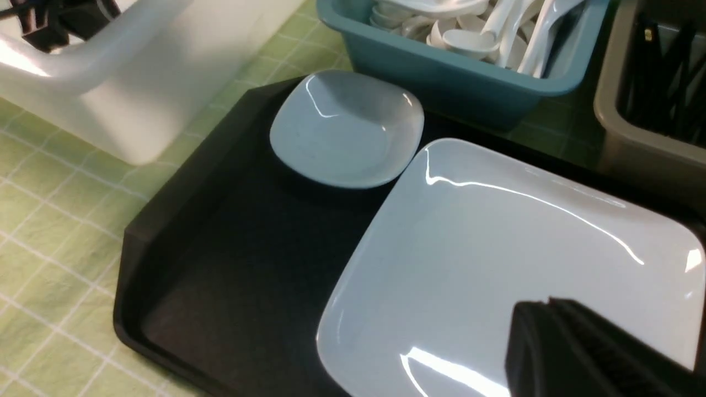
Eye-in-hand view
1. How do the plate at (496, 247) and the dish at (345, 129) compare, which is closer to the camera?
The plate.
2. Before I pick it up, is the dish at (345, 129) wider than 20 cm?
No.
3. What distance is there between the dish at (345, 129) and the plate at (496, 247)? Measure in centimeters. A rough figure will do.
18 cm.
